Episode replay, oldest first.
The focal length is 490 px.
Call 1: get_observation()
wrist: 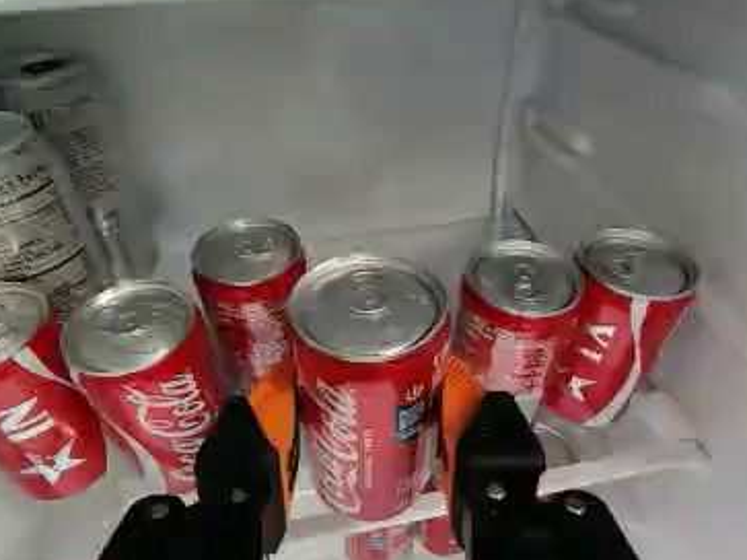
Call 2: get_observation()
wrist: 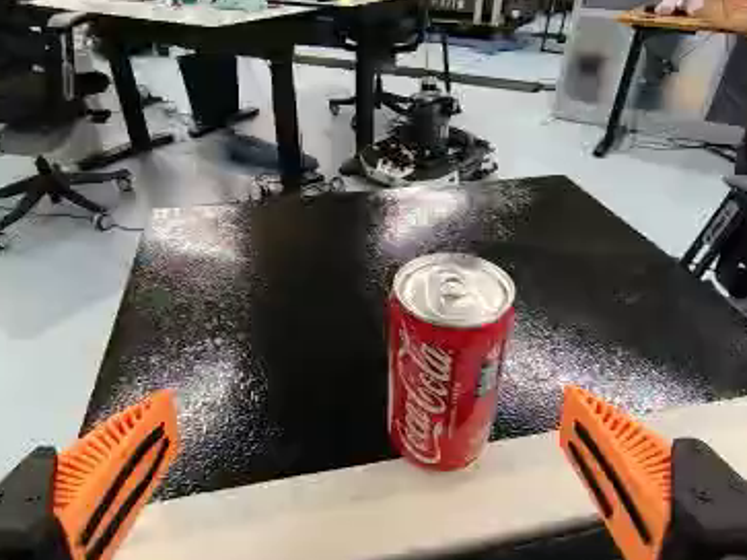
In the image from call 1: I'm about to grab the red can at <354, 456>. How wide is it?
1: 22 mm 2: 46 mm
2
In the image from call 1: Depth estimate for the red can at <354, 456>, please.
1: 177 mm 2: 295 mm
1
